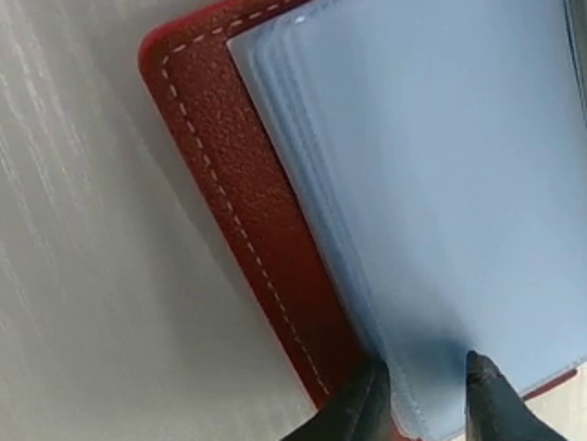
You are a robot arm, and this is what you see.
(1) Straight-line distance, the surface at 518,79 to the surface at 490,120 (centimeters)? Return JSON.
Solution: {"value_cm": 1}
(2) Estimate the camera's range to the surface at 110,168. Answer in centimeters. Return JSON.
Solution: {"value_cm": 12}
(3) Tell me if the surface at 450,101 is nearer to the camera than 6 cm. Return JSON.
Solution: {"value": false}
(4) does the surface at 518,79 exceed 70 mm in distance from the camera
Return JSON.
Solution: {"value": true}
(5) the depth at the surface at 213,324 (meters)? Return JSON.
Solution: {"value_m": 0.13}
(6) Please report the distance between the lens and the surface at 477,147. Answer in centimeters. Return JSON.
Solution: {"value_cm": 13}
